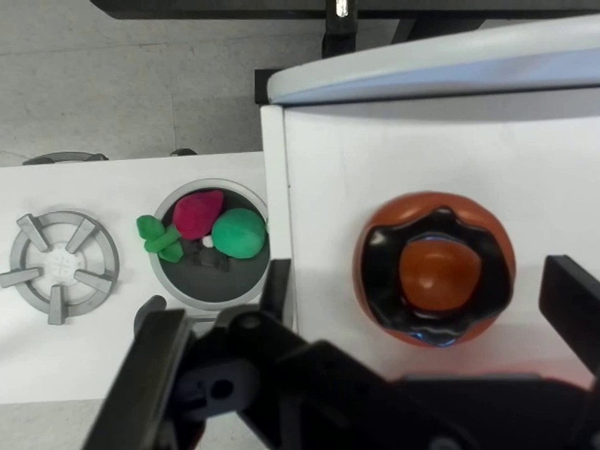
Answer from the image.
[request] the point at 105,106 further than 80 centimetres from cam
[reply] yes
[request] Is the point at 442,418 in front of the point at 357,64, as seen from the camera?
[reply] yes
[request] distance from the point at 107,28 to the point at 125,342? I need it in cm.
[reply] about 74.0 centimetres
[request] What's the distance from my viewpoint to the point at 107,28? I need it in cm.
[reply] about 103.0 centimetres
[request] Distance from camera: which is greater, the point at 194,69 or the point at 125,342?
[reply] the point at 194,69
